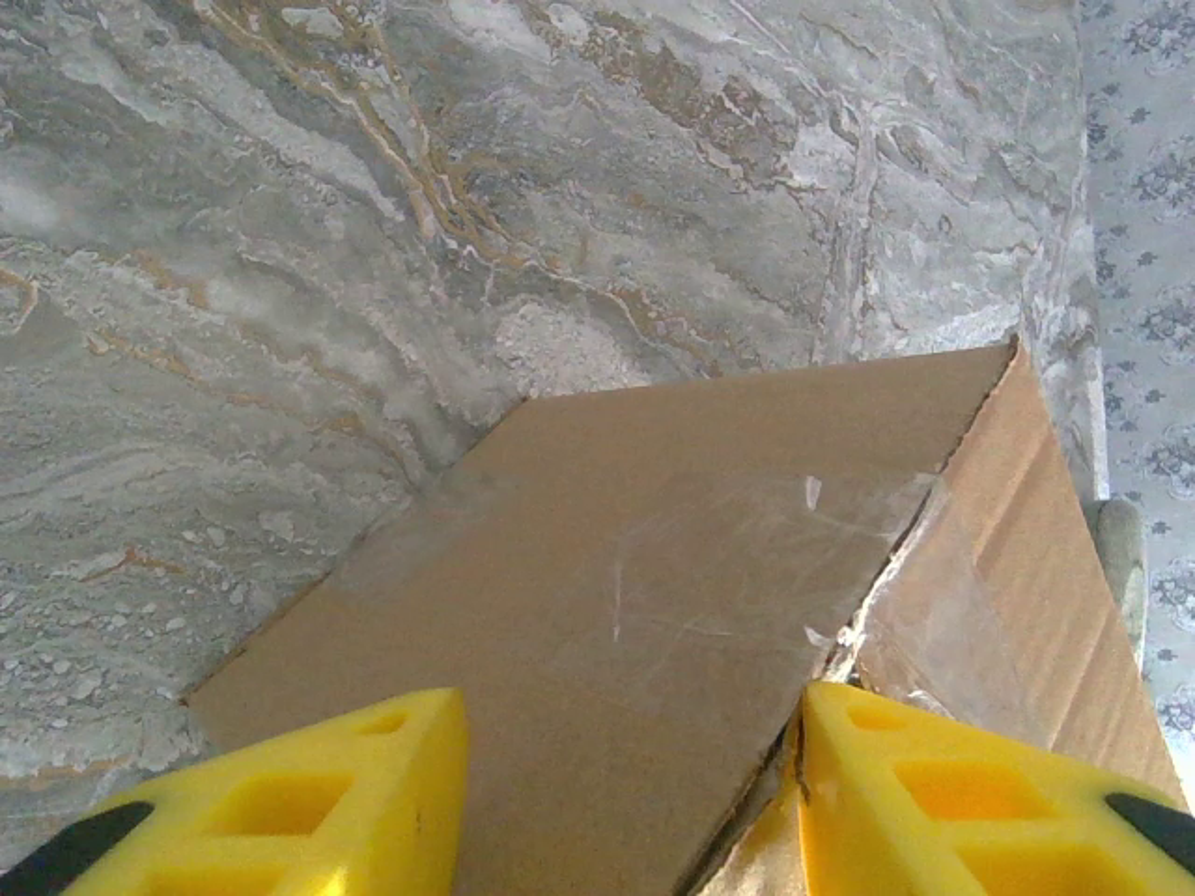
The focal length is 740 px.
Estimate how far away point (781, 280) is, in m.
0.334
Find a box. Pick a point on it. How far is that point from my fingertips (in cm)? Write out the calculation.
Where the fingertips would meet: pixel (617, 724), depth ≈ 9.3 cm
Box: pixel (632, 577), depth ≈ 12.4 cm
Forward = object depth − fingertip depth = 12.4 − 9.3 = 3.1 cm
Right of the fingertips ≈ 0.3 cm
Down from the fingertips ≈ -1.3 cm
Distance = √(forward² + right² + down²) = √(3.1² + 0.3² + (-1.3)²) = 3.4 cm
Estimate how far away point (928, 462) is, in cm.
10.8
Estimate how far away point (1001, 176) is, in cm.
47.0
